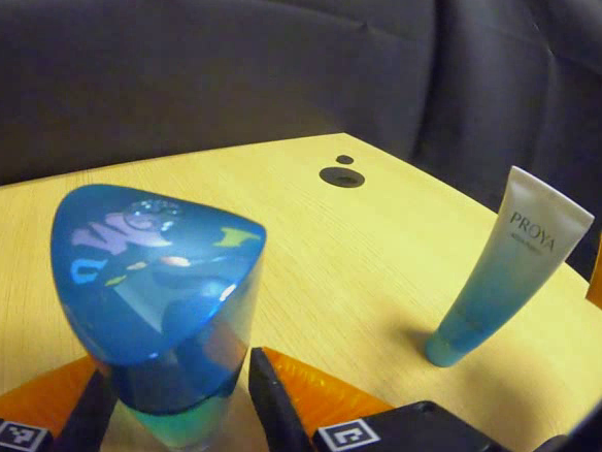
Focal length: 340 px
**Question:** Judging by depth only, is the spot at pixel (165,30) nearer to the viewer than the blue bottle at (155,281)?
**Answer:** no

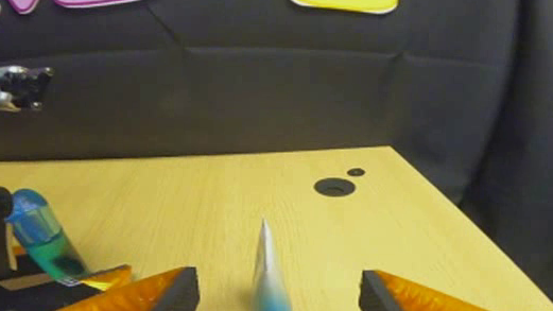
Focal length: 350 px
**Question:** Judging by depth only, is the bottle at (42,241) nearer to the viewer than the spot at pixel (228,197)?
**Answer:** yes

